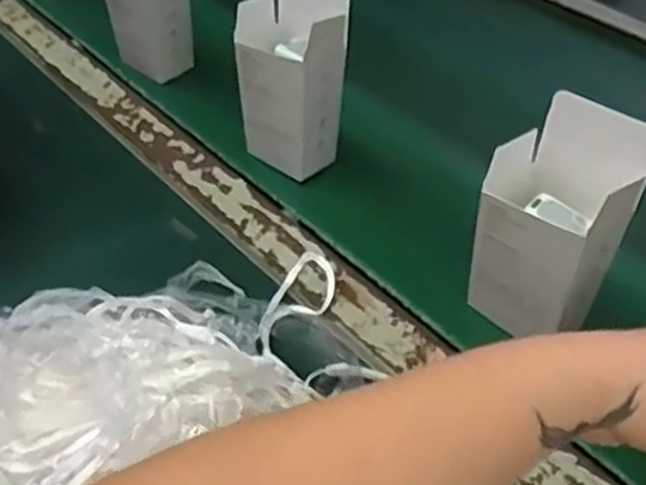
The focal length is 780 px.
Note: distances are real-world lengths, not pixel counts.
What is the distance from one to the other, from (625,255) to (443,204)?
0.566 ft

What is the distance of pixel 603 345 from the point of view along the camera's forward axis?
32.1cm

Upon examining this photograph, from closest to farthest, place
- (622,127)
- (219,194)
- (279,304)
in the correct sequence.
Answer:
(622,127) < (279,304) < (219,194)

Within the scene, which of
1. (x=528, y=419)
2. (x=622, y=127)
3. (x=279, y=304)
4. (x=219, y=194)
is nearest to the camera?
(x=528, y=419)

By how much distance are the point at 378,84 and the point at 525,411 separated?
40.1cm

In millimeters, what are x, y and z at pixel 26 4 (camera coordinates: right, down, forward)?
(-314, -252, 796)

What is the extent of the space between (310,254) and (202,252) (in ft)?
0.271

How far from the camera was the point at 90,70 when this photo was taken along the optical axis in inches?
27.12

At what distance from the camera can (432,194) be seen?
0.674 meters

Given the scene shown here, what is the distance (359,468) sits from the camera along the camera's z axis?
29.5 centimetres

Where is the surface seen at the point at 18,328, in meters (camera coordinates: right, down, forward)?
(-0.161, 0.045, 0.408)

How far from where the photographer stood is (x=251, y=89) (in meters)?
0.577

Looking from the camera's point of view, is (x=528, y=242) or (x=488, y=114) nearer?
(x=528, y=242)

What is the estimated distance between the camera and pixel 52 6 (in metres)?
0.810

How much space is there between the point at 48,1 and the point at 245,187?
395 millimetres

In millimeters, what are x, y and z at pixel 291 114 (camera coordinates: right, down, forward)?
(-23, -94, 568)

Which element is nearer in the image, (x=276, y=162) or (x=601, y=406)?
(x=601, y=406)

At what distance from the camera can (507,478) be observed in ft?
1.024

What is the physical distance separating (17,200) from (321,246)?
0.901 feet

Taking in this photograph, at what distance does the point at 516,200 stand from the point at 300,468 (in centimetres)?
22.8

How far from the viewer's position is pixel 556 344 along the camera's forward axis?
319 millimetres

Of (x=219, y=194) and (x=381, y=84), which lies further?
(x=381, y=84)

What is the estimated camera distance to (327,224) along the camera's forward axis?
0.645 m
